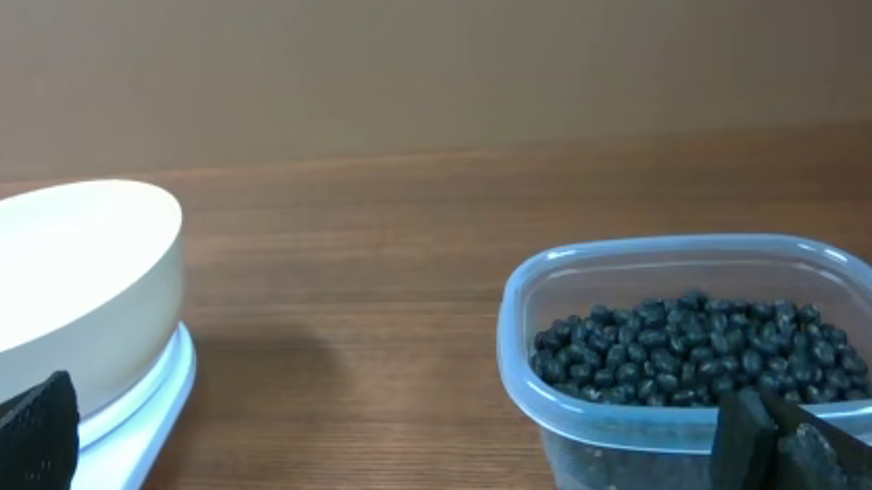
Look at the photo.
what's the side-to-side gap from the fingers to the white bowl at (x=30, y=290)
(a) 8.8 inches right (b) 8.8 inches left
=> b
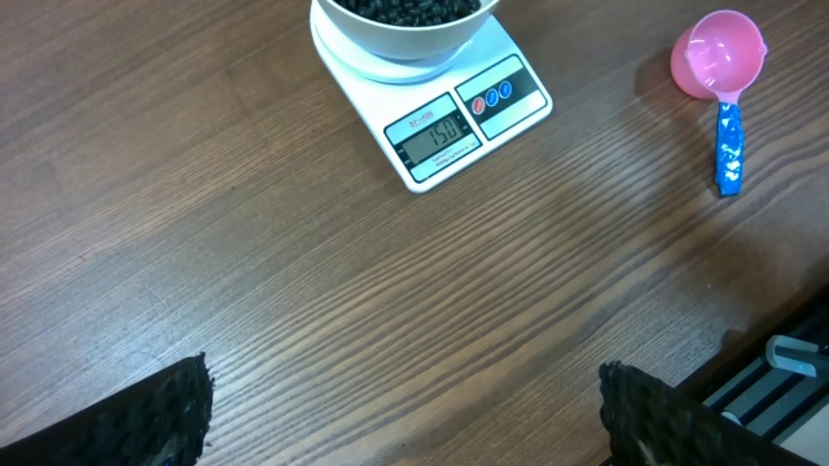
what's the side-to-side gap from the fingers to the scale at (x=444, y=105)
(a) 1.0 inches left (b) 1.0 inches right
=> b
